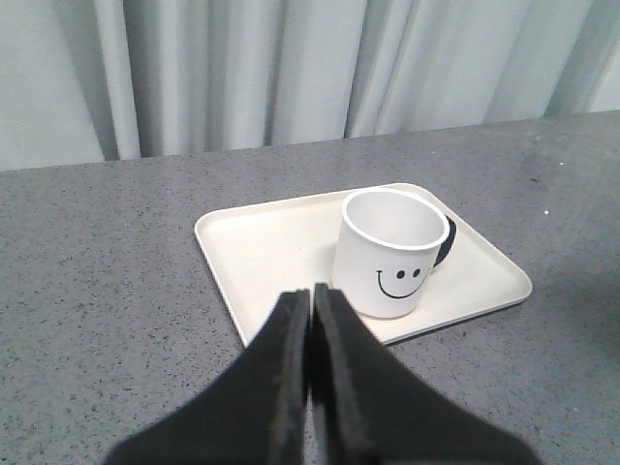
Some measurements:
What depth does the camera see the spot at pixel (221,21) at, in millimetres?
=> ~592 millimeters.
What depth would a depth sensor at the camera report for the spot at pixel (356,100), in millimetres?
=> ~737 millimeters.
Let me know the depth of the spot at pixel (573,257). I need it in millimetres.
=> ~550 millimeters.
closer one? the spot at pixel (420,325) / the spot at pixel (295,34)
=> The spot at pixel (420,325).
